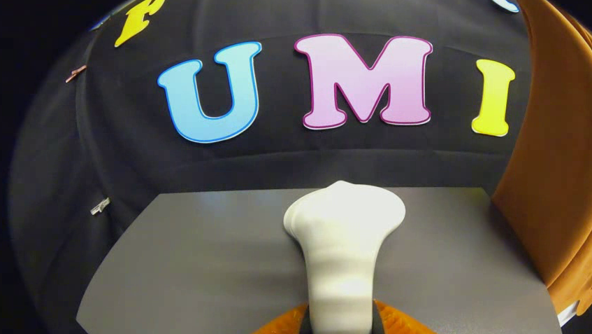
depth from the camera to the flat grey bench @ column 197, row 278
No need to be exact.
Close to 7 in.
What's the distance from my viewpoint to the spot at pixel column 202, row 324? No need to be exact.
Close to 5 in.
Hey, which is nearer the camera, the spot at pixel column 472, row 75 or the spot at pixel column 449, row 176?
Pretty sure it's the spot at pixel column 472, row 75.
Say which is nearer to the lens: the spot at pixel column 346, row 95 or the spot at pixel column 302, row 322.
The spot at pixel column 302, row 322 is the nearer one.
